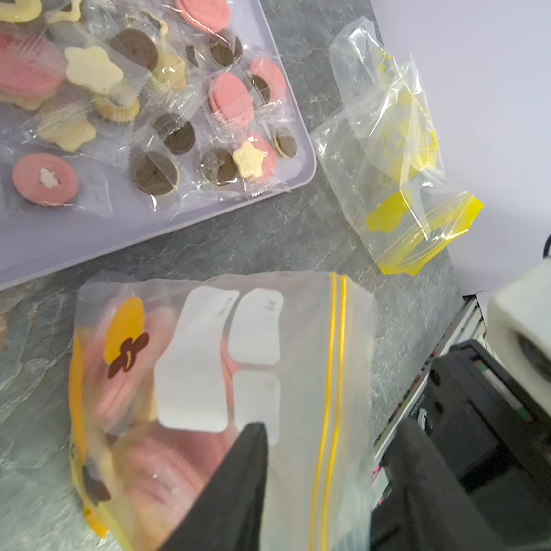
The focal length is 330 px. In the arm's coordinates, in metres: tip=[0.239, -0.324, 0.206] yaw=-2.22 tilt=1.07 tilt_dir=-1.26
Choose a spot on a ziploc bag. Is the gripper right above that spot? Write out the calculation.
Ziploc bag: pixel (407, 210)
Where the gripper would land: (121, 403)
Error right in the image: about 0.242 m
Error up in the image: about 0.186 m
Image right, in the arm's axes = (cos(yaw), sin(yaw)) = (cos(-2.22), sin(-2.22)) = (-0.605, -0.797)
Image up, in the arm's axes = (-sin(yaw), cos(yaw)) = (0.797, -0.605)
Move = error right * image right + error up * image up = 0.242 * (-0.605, -0.797) + 0.186 * (0.797, -0.605) = (0.002, -0.305) m
Target = tip + move = (0.239, -0.324) + (0.002, -0.305) = (0.241, -0.629) m
Distance to move = sqrt(0.002^2 + (-0.305)^2) = 0.305 m
Lined up (within 0.02 m)? 0.305 >= 0.02, so no
